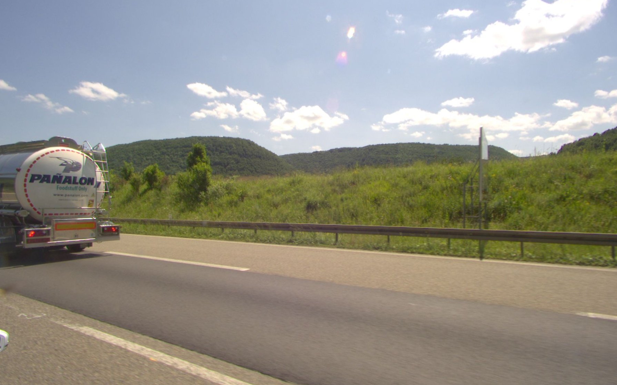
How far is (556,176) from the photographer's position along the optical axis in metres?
14.0

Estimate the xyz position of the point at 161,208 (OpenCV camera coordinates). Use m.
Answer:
(-10.46, 1.11, 24.10)

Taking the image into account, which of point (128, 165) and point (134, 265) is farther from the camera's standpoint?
point (128, 165)

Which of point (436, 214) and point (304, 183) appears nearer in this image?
point (436, 214)

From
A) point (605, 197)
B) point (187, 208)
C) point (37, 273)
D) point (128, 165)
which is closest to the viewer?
point (37, 273)

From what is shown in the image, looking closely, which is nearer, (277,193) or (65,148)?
(65,148)

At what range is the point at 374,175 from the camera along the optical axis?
19402 mm

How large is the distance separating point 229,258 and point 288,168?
13.5m

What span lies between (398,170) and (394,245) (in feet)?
31.2

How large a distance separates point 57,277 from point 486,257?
10.6m

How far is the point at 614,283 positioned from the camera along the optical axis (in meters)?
6.63

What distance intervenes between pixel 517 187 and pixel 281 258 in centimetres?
1071

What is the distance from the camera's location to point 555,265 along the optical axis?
8.53 meters

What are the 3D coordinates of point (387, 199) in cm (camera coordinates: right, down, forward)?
(386, 35, 1670)

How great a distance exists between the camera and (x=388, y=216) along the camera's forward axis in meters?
15.3

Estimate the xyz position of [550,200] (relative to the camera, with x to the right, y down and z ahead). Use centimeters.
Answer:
(923, 30, 1291)

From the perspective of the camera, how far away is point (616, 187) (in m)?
12.2

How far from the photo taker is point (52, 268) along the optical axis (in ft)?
26.4

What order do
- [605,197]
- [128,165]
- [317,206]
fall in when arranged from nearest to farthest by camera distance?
[605,197]
[317,206]
[128,165]

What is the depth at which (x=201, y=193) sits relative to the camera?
2370cm

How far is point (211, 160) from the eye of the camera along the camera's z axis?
3914 centimetres

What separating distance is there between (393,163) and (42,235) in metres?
16.1

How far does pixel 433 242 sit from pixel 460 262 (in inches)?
83.7
